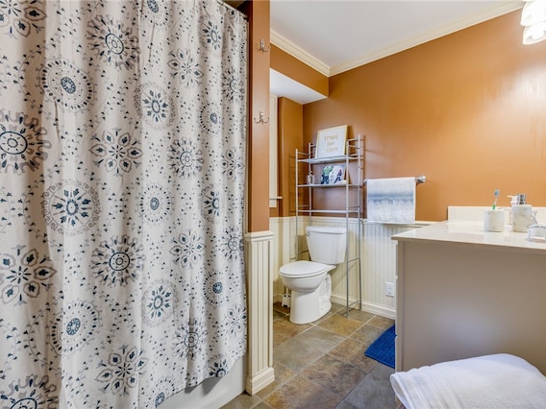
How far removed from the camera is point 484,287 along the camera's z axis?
95 centimetres

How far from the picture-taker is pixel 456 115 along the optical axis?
2.04 meters

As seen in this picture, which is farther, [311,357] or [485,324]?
[311,357]

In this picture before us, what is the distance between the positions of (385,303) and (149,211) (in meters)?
2.22

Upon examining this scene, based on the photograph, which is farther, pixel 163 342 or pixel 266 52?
pixel 266 52

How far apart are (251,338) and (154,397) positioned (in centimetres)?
53

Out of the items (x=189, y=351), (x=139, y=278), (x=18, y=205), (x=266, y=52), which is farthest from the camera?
(x=266, y=52)

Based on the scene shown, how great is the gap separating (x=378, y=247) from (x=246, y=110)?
176cm

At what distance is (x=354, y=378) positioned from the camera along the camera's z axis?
155cm

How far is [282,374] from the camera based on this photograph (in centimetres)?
159

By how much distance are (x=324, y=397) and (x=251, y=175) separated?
129 cm

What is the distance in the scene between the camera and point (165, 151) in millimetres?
1139

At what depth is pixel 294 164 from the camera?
288 cm

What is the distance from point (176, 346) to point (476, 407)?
1080 millimetres

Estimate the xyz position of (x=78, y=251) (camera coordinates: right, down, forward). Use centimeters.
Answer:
(-69, 17, 91)

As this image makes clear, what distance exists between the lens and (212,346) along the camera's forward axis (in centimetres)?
128

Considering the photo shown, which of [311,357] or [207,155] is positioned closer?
[207,155]

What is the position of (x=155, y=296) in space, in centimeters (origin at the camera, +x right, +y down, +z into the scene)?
(-50, 39, 109)

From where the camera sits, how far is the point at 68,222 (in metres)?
0.88

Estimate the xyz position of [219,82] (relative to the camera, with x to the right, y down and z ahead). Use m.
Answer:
(-0.28, -0.64, 1.34)

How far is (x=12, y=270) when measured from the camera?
0.79 metres

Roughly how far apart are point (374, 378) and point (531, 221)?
1.19 metres

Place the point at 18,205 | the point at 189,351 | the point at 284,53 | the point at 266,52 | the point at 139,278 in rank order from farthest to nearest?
the point at 284,53 → the point at 266,52 → the point at 189,351 → the point at 139,278 → the point at 18,205
